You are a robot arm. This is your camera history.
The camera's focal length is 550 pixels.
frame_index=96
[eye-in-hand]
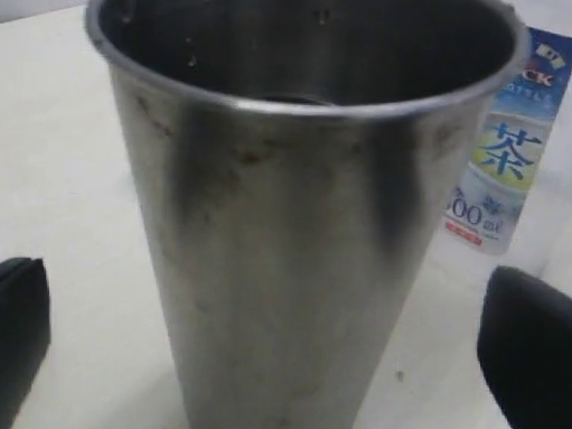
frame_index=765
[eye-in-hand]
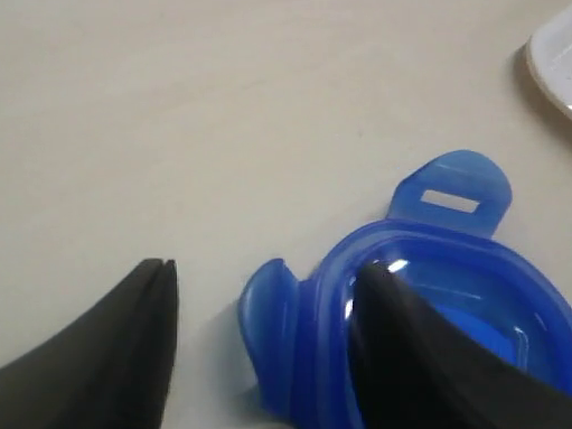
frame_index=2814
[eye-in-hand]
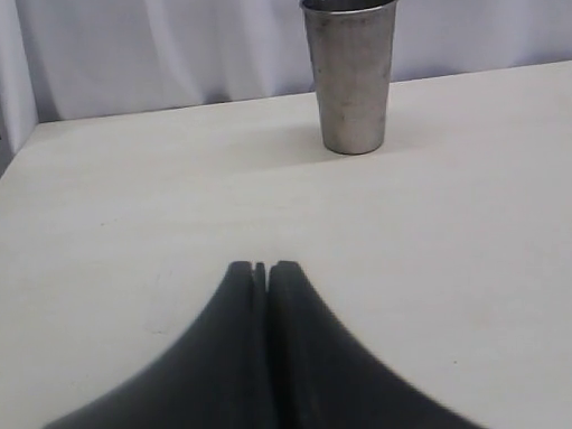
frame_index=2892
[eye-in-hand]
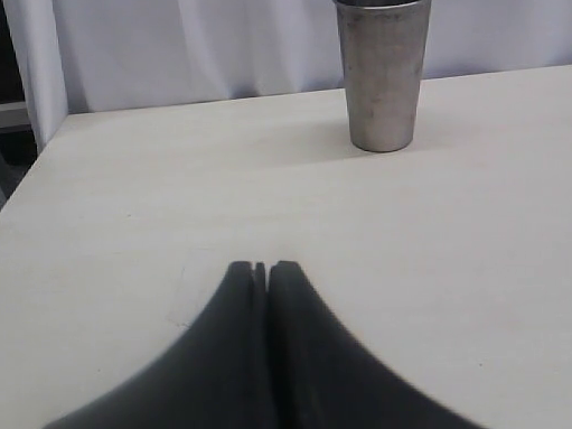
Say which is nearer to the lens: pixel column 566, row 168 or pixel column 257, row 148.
Between pixel column 566, row 168 and pixel column 257, row 148, the one more in the foreground is pixel column 566, row 168.
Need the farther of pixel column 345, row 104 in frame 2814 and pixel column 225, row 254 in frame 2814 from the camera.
Of pixel column 345, row 104 in frame 2814 and pixel column 225, row 254 in frame 2814, the one with the larger depth is pixel column 345, row 104 in frame 2814.
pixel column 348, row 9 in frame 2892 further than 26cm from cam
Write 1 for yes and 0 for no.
1
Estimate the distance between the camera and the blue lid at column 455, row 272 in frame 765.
The z-distance from the camera to the blue lid at column 455, row 272 in frame 765 is 15.8cm.
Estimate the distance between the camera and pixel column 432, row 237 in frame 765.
Measured from the camera, pixel column 432, row 237 in frame 765 is 15.6cm away.
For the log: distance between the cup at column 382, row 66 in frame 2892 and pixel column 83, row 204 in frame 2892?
Taking depth into account, the cup at column 382, row 66 in frame 2892 and pixel column 83, row 204 in frame 2892 are 30.3cm apart.
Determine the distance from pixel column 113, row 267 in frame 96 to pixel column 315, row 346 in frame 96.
Pixel column 315, row 346 in frame 96 lies at a distance from pixel column 113, row 267 in frame 96 of about 14.4cm.
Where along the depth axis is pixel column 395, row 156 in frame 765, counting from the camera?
The distance from the camera to pixel column 395, row 156 in frame 765 comes out to 18.4cm.
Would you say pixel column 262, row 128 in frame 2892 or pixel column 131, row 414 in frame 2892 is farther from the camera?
For pixel column 262, row 128 in frame 2892 versus pixel column 131, row 414 in frame 2892, the deeper object is pixel column 262, row 128 in frame 2892.
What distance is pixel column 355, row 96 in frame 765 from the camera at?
Pixel column 355, row 96 in frame 765 is at a depth of 19.2cm.
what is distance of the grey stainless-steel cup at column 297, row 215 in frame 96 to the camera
Seen from the camera, the grey stainless-steel cup at column 297, row 215 in frame 96 lies at a depth of 9.8cm.
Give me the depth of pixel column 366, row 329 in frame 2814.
Pixel column 366, row 329 in frame 2814 is at a depth of 36.1cm.
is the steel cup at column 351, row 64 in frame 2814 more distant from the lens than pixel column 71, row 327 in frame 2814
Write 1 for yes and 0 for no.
1
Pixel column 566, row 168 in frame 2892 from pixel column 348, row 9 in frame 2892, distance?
The straight-line distance between pixel column 566, row 168 in frame 2892 and pixel column 348, row 9 in frame 2892 is 23.3cm.
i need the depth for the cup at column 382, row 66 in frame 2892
Seen from the camera, the cup at column 382, row 66 in frame 2892 lies at a depth of 47.8cm.
